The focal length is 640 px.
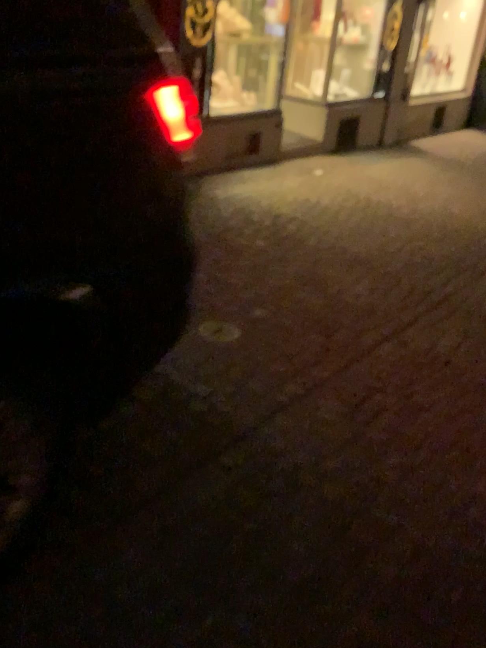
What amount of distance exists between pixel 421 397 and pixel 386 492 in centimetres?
77

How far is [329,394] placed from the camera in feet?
8.84

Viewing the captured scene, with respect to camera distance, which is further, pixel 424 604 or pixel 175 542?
pixel 175 542

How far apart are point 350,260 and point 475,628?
3.04 meters

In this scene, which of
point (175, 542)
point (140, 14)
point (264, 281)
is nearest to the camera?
point (140, 14)

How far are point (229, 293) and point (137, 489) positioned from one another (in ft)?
5.53

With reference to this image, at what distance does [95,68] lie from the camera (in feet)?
4.51

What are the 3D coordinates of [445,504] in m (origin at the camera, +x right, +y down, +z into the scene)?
(0.65, 0.58, 2.05)

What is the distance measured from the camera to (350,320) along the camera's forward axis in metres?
3.47

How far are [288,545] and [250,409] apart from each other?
0.76m

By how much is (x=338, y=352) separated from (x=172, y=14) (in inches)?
73.0

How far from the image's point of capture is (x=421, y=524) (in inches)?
76.7

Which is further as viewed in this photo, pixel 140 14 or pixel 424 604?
pixel 424 604

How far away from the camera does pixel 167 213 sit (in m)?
1.59

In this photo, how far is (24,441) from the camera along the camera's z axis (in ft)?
4.89

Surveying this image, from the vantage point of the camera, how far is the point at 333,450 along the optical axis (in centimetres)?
230

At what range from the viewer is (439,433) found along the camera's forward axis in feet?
8.14

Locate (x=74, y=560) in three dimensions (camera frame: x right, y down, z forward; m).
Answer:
(-0.44, 0.62, 1.68)

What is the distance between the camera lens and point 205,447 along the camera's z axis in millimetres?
2231

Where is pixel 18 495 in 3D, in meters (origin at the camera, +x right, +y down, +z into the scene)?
(-0.53, 0.41, 1.53)

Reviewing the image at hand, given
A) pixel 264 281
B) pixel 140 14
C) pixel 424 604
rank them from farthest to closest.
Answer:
pixel 264 281
pixel 424 604
pixel 140 14

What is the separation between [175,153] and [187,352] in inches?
54.1
